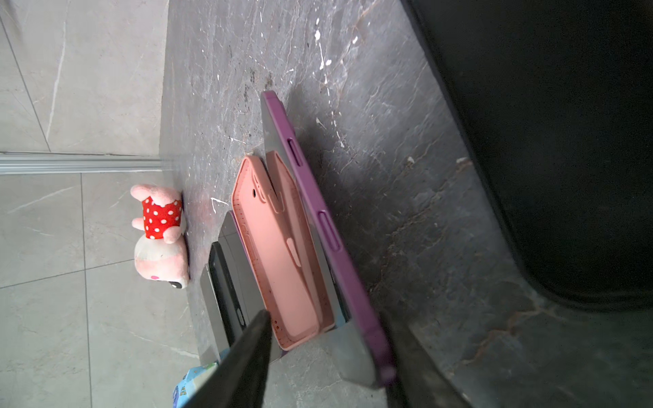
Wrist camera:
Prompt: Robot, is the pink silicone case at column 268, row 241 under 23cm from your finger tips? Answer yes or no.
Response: Yes.

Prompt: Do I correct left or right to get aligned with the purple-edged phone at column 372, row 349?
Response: Right.

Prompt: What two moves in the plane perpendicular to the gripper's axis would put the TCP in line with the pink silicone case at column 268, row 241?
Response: 5.1cm left, 3.9cm down.

